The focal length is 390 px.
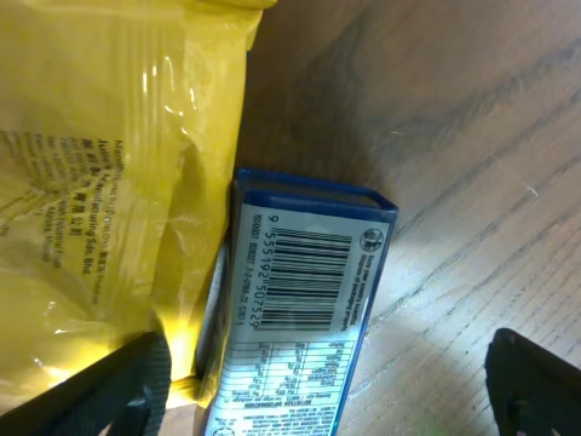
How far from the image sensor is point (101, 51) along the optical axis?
0.074 metres

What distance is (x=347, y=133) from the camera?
0.107 meters

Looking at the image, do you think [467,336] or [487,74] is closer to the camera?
[487,74]

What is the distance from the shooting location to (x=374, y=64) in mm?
102

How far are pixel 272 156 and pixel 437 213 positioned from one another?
54 mm

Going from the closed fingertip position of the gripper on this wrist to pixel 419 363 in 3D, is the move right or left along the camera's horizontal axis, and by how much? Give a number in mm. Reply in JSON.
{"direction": "right", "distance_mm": 37}

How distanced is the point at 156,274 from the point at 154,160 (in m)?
0.025

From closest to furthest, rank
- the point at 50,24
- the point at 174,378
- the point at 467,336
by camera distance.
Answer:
1. the point at 50,24
2. the point at 174,378
3. the point at 467,336

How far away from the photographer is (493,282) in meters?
0.129

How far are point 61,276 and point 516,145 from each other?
0.124 metres

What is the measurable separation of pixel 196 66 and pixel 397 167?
0.061 metres

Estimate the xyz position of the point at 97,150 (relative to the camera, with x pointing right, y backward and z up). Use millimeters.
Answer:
(-36, -78, 13)

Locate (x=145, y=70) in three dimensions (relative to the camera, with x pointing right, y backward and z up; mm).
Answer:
(-27, -76, 28)

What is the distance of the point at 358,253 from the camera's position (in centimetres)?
9.0

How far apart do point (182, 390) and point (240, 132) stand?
0.222 ft

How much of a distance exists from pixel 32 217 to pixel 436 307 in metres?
0.114

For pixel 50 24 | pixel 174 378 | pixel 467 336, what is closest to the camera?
pixel 50 24

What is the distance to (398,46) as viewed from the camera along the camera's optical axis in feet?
0.332

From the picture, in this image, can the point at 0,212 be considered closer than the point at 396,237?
Yes

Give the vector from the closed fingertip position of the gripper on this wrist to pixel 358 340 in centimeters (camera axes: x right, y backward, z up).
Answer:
(0.9, -0.4, 0.3)

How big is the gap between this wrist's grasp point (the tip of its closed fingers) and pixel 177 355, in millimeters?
36

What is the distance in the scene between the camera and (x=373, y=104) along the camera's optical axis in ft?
0.345

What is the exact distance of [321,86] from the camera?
0.334ft

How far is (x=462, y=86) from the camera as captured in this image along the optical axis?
0.350 ft

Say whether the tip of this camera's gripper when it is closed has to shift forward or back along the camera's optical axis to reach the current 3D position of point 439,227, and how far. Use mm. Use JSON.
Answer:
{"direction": "forward", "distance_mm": 25}

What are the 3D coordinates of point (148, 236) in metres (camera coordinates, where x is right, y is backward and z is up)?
(-0.030, -0.086, -0.004)

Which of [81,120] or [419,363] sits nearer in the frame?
[81,120]
